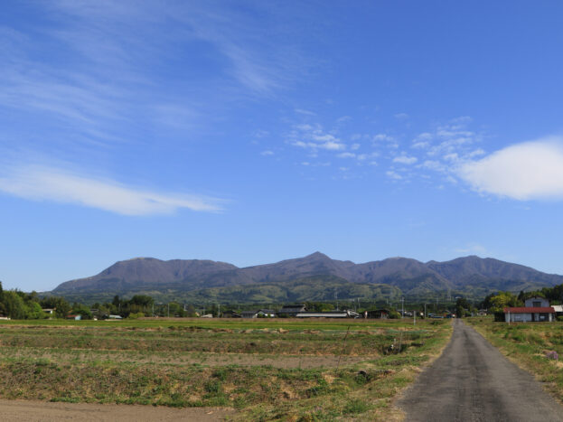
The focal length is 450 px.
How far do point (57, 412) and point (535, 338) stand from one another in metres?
60.8

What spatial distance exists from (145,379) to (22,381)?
10.3 metres

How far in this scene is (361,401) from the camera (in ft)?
67.6

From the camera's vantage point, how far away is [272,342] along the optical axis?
68113 millimetres

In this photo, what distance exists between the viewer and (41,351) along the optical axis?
54910 millimetres

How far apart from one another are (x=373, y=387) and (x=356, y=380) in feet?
17.3

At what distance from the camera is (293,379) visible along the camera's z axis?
31.3 metres

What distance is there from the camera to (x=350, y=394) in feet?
78.3

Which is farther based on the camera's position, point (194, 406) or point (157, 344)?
point (157, 344)

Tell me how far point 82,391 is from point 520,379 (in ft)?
95.7

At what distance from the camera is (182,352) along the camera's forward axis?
56.6m

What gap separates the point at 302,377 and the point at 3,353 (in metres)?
40.0

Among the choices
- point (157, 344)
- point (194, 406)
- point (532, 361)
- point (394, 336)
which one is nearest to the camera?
point (194, 406)

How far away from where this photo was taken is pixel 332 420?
58.0ft

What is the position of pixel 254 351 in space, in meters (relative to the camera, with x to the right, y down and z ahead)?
(-3.50, 18.36, 58.99)

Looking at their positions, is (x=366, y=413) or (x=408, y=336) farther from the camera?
(x=408, y=336)

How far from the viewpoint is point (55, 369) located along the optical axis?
1429 inches

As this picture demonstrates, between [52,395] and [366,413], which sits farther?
[52,395]

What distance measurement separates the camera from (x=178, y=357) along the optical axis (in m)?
51.0

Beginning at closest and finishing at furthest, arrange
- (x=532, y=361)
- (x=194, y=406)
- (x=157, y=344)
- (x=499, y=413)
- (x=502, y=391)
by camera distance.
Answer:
(x=499, y=413) < (x=502, y=391) < (x=194, y=406) < (x=532, y=361) < (x=157, y=344)

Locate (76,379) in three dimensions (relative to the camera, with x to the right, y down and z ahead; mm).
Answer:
(-15223, 12587, 34137)

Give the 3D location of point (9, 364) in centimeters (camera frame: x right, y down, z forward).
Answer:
(-2261, 1282, 3839)

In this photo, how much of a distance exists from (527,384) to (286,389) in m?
14.4
